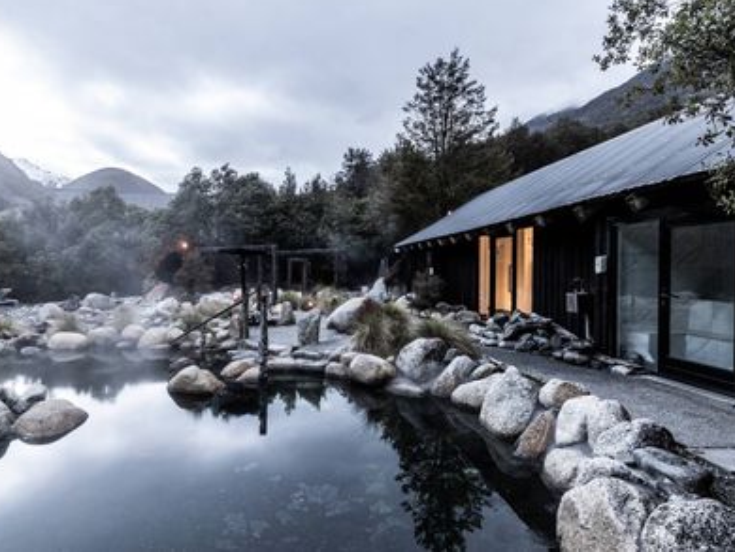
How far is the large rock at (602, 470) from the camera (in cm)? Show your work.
Endpoints: (576, 475), (632, 470)
Physical size ≈ 32.0 cm
Size in the image = √((632 − 576)² + (475 − 470)²) = 56 px
Focal length ≈ 450 px
Distance = focal length × physical size / size in the image = 450 × 32.0 / 56 = 257.1 cm
